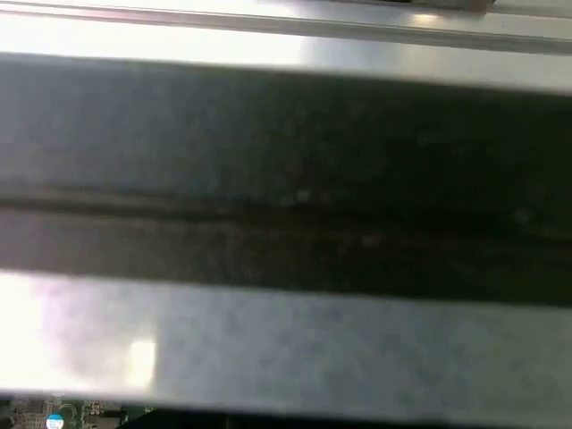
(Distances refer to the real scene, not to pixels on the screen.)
Q: Distance, point (553, 48) to point (96, 26)?
A: approximately 266 millimeters
Q: So how far away from us is point (297, 21) in this picture?
A: approximately 202 millimeters
Q: What is the depth value of point (372, 46)?
A: approximately 202 millimeters
Q: Tell me the distance from the viewpoint to point (96, 26).
A: approximately 202 millimeters
Q: Can you tell how far point (517, 49) is from the camera?
A: approximately 205 millimeters
Q: Estimate depth: point (493, 40).
A: approximately 204 millimeters
Q: Tell me the distance from the camera to point (553, 48).
A: approximately 205 millimeters
